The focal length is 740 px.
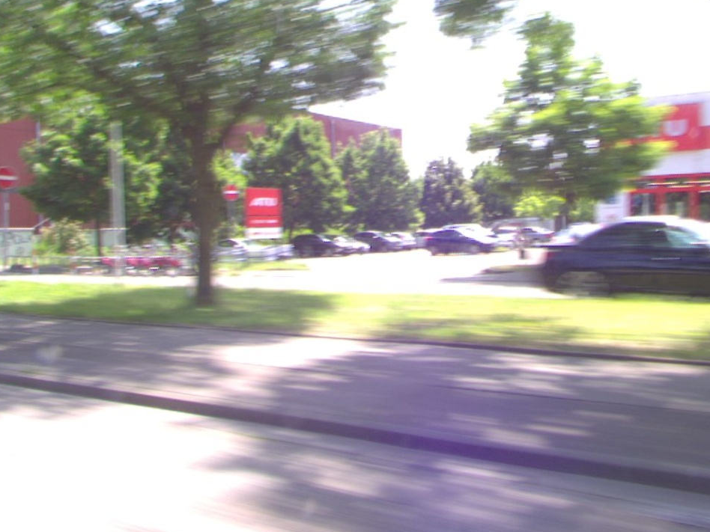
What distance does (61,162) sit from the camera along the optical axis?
3255cm

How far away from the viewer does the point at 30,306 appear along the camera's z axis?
49.3 ft

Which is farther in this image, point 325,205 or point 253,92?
point 325,205

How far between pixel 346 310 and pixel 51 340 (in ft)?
14.7

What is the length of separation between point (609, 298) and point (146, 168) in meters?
28.3

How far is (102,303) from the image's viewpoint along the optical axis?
572 inches

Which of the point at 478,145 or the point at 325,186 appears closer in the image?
the point at 478,145

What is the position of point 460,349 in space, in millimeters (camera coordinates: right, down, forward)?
(1244, 936, 8587)

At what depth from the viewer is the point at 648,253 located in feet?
37.1

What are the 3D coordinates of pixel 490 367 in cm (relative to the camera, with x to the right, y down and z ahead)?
(142, 101, 756)

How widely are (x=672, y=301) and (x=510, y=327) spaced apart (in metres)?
2.86

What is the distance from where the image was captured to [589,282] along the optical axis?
39.1 ft

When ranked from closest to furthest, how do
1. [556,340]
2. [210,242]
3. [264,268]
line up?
[556,340] → [210,242] → [264,268]

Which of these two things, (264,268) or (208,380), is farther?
(264,268)

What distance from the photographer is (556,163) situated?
20682mm

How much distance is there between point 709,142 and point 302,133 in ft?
89.3

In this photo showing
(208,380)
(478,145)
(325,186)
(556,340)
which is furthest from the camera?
(325,186)

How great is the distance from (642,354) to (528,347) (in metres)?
1.31

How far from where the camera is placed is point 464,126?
21326 millimetres

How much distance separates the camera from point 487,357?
8.08 meters

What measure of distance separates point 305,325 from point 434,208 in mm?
58557

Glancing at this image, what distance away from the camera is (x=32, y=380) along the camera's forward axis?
854 cm

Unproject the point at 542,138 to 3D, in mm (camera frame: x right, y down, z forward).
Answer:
(5523, -3613, 21064)
